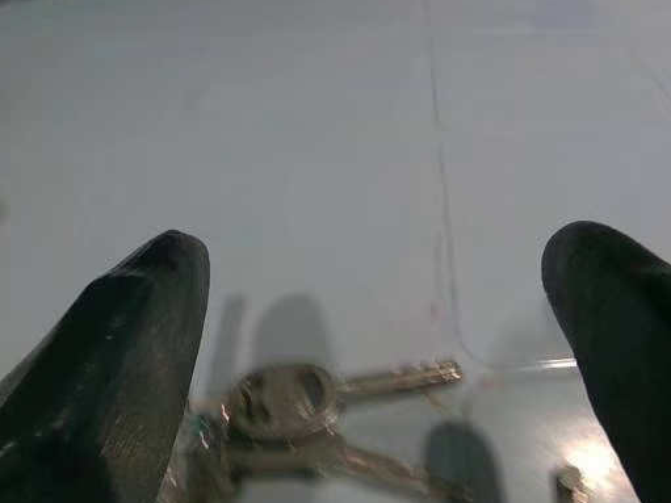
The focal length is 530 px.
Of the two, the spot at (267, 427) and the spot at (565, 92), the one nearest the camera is the spot at (267, 427).
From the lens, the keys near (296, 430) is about 12 centimeters away.
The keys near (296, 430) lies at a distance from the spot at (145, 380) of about 6 centimeters.
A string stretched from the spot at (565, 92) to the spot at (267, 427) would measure 20 centimeters.
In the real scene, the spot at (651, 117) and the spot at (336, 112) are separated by 14 centimeters, point to point.
